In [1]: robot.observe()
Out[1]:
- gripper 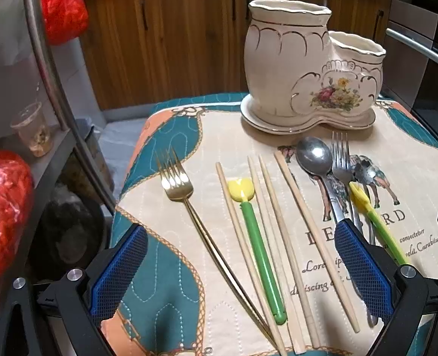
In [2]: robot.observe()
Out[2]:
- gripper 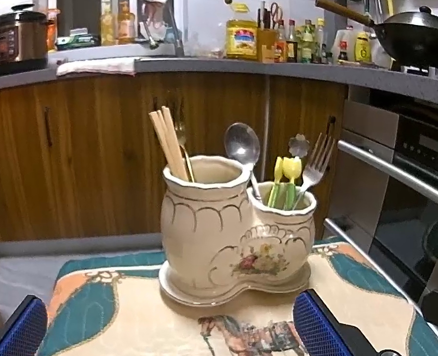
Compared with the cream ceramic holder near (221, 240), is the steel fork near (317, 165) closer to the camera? No.
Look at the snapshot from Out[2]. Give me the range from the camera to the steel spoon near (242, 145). Roughly 34.4 centimeters.
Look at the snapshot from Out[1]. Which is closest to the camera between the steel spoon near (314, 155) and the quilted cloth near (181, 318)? The quilted cloth.
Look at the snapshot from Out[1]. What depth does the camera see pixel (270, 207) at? Roughly 20.4 centimeters.
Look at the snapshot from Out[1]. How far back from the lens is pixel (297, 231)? Roughly 18.5 centimeters.
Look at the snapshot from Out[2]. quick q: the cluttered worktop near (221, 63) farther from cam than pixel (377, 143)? Yes.
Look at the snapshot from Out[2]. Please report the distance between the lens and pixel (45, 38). Roughly 105.8 centimeters.
